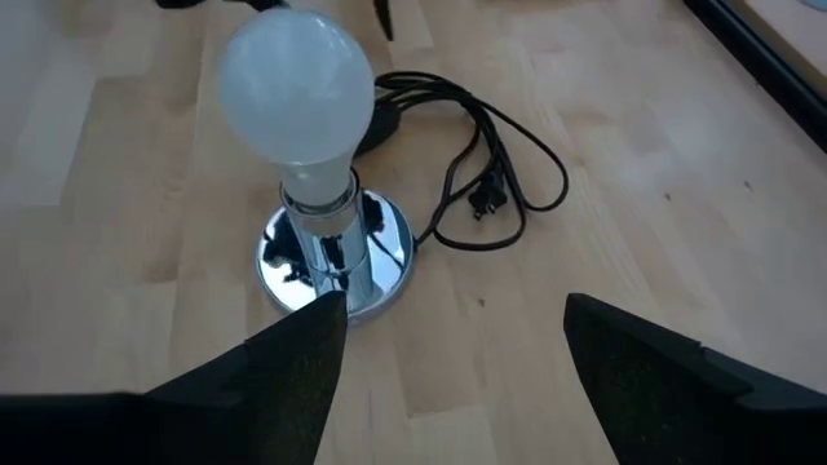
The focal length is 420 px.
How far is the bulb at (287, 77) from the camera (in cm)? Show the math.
True size ≈ 5.1 cm
Edges: (242, 26), (353, 153)
Apparent size = sqrt((353 - 242)^2 + (153 - 26)^2) = 169 px
Distance from the camera = focal length * true size / apparent size = 420 * 5.1 / 169 = 12.7 cm
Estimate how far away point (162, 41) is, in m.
0.387
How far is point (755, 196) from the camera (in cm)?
32.8
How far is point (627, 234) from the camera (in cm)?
30.3
